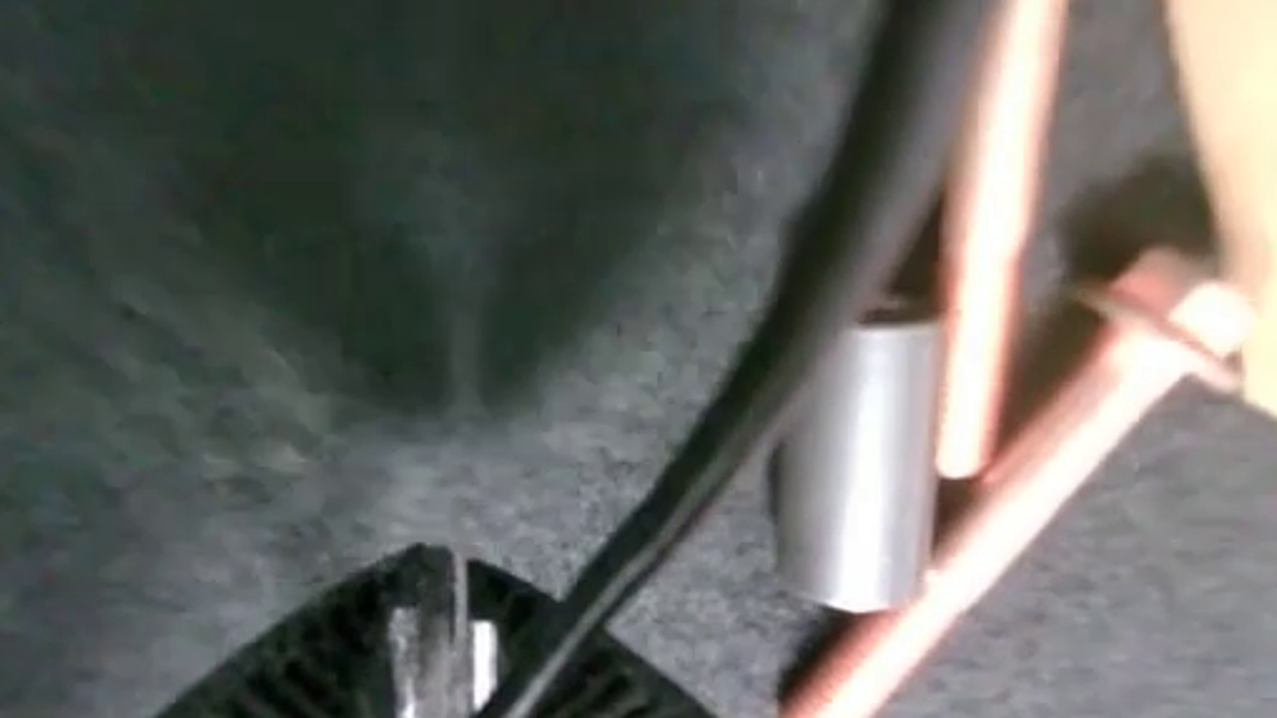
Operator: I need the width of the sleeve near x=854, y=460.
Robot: About 0.7 inches.
